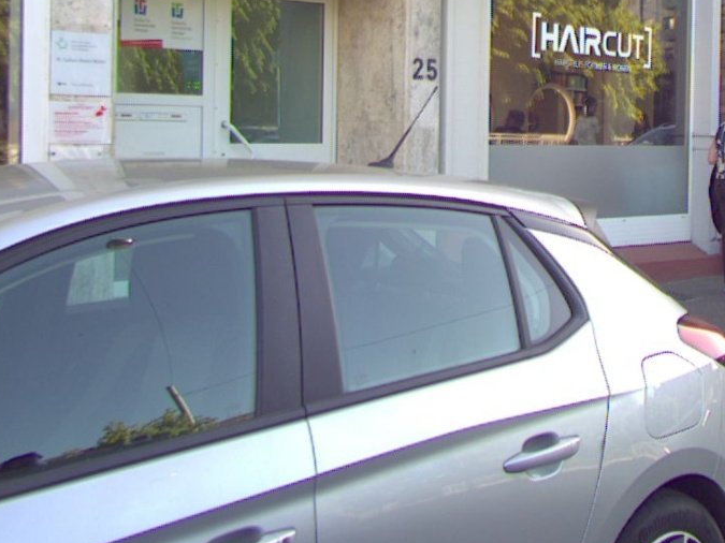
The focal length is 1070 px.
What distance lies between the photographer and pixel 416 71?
299 inches

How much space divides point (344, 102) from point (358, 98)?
0.55 feet

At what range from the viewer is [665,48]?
32.6 ft

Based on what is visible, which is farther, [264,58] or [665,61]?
[665,61]

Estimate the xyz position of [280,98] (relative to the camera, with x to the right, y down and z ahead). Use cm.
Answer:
(-69, -142, 906)

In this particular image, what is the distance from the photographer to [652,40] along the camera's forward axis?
9243mm

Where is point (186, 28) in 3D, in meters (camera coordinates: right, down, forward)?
(-1.23, -1.65, 7.51)

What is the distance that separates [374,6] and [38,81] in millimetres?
2696

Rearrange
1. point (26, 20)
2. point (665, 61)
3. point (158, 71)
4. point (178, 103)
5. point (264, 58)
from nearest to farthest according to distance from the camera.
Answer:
point (26, 20) < point (178, 103) < point (264, 58) < point (665, 61) < point (158, 71)

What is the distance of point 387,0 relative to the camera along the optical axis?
25.6 ft

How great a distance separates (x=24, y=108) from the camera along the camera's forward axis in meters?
6.04

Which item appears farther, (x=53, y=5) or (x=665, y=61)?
(x=665, y=61)

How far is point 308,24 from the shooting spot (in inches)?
332

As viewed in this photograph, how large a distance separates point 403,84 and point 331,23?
3.10ft

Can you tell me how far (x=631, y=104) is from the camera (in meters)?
15.8

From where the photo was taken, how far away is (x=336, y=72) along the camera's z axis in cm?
823

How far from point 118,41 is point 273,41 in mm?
2134

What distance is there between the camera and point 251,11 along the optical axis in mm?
9271

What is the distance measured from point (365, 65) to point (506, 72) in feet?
24.2

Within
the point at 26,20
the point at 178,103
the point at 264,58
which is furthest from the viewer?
the point at 264,58

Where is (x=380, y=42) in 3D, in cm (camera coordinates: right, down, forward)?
(13, -164, 782)

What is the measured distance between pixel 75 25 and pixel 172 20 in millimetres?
1359

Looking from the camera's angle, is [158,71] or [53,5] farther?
[158,71]
